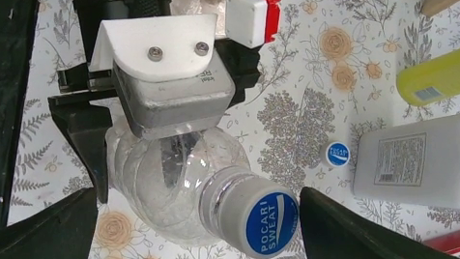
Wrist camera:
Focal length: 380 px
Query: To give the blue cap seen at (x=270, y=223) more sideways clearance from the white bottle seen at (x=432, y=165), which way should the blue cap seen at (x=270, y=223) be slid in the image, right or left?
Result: Left
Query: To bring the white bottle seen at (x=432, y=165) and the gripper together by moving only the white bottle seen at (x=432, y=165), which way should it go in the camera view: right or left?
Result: Left
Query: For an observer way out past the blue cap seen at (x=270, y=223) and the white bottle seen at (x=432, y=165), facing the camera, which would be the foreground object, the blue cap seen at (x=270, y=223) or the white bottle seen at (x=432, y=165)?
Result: The white bottle
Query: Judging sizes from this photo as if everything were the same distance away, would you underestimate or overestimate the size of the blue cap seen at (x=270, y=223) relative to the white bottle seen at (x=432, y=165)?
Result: Overestimate
